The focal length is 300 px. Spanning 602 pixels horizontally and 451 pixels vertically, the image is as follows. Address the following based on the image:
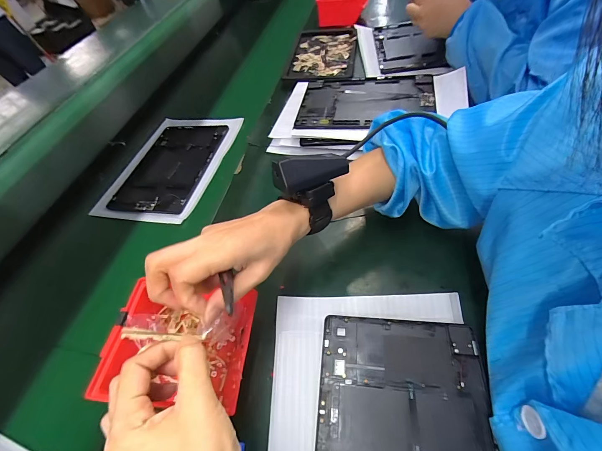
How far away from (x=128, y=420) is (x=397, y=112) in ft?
1.156

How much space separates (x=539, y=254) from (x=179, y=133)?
64.9cm

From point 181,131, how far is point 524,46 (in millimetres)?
656

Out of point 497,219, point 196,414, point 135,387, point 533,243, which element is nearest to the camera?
point 196,414

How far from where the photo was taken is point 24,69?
2031 millimetres

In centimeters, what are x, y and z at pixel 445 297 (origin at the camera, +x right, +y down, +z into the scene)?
(16.0, 8.0, 32.9)

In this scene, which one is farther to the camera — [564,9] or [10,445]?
[564,9]

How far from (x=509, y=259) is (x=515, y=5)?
1.821ft

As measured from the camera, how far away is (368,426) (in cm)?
27.6

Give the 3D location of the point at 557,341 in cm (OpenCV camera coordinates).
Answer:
(16.0, 7.3, 18.5)

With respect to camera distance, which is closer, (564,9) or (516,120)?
(516,120)

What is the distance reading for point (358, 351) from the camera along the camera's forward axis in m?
0.315

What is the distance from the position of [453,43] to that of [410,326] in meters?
0.539

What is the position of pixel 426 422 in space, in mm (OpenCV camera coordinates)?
(114, 180, 271)

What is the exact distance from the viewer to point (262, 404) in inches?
12.46

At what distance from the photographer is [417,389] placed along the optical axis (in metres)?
0.286

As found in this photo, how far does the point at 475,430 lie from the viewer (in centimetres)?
26.3

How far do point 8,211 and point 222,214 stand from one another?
71.1 cm

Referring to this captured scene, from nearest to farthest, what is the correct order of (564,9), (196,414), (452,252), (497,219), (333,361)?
(196,414) → (497,219) → (333,361) → (452,252) → (564,9)

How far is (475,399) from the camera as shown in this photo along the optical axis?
10.89 inches

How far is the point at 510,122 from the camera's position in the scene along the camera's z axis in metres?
0.239

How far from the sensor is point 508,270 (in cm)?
22.8

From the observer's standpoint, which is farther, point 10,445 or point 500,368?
point 10,445
